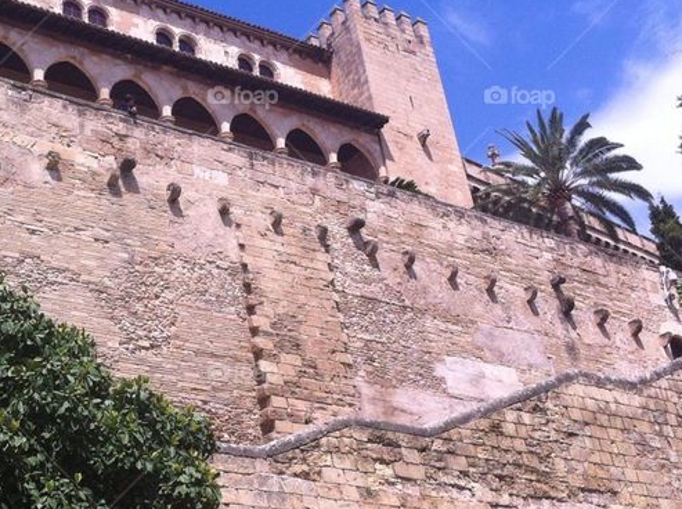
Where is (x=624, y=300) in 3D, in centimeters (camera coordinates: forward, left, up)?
(2404, -576, -92)

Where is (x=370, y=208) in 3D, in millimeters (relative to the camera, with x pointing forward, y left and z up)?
(20500, -513, 839)

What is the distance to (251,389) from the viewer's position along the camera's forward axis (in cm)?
1632

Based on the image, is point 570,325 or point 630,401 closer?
point 630,401

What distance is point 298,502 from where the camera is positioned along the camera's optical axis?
11350 mm

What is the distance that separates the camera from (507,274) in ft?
72.6

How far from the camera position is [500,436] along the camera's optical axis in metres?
13.7

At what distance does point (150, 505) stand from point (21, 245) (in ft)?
23.3

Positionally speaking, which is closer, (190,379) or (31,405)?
(31,405)

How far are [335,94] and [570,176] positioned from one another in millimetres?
8177

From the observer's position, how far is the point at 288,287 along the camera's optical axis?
17.9m

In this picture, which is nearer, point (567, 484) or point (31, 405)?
point (31, 405)

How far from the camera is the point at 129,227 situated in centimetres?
1661

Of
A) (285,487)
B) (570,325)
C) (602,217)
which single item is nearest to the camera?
(285,487)

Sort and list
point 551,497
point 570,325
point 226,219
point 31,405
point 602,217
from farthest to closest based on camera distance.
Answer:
1. point 602,217
2. point 570,325
3. point 226,219
4. point 551,497
5. point 31,405

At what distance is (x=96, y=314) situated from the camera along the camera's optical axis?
1531 centimetres

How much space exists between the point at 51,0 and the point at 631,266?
16.6 meters

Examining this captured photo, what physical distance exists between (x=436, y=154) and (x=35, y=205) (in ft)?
65.6

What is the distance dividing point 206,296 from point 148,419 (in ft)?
23.6

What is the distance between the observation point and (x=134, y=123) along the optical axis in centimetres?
1785

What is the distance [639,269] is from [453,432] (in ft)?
42.2

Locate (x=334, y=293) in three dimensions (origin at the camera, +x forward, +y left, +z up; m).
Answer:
(18.53, 0.12, -0.64)

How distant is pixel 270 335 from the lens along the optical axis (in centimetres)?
1701
